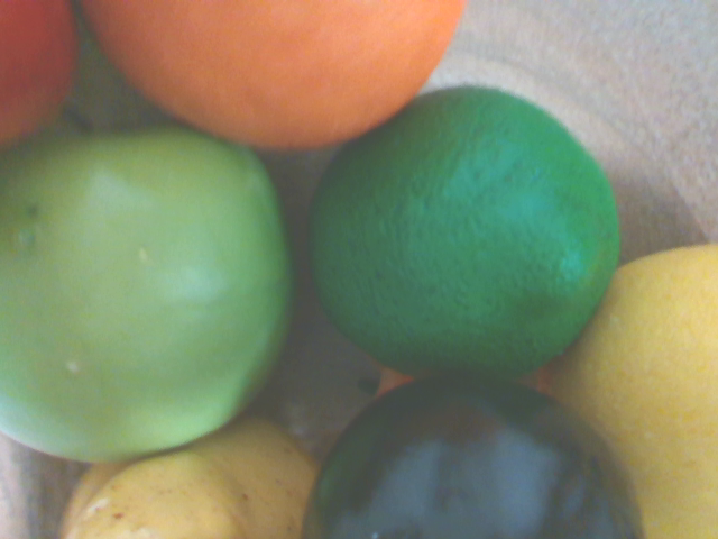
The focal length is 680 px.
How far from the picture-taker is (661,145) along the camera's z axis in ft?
0.643

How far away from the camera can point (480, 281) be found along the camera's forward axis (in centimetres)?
14.4

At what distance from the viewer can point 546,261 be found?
5.63 inches

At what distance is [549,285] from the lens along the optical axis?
14.4cm

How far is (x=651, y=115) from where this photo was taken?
19.6cm

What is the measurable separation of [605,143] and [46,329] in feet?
0.504

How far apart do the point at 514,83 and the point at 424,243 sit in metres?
0.077

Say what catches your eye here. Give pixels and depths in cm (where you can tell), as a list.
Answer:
- plum (470, 466)
- green apple (131, 291): 13.9 cm

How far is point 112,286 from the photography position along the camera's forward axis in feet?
0.453

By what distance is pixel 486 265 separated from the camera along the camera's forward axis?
0.144 metres

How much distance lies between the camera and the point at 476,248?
5.66 inches

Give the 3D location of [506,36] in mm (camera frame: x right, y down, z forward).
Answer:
(42, -65, 197)

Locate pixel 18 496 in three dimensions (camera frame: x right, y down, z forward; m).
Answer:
(-0.102, 0.070, 0.205)

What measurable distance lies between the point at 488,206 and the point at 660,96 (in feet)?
0.278
